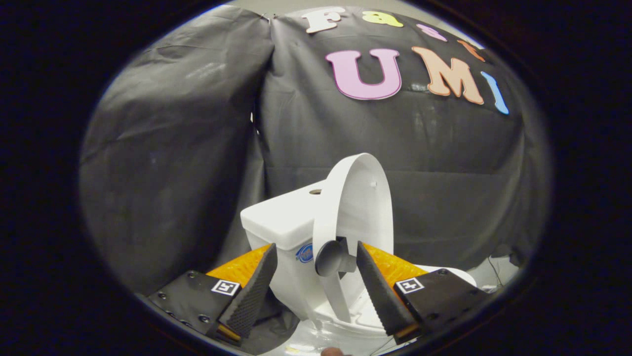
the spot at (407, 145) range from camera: 56 centimeters
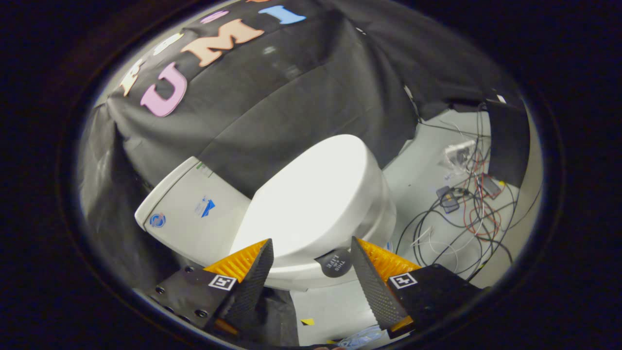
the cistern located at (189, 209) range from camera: 36 centimeters
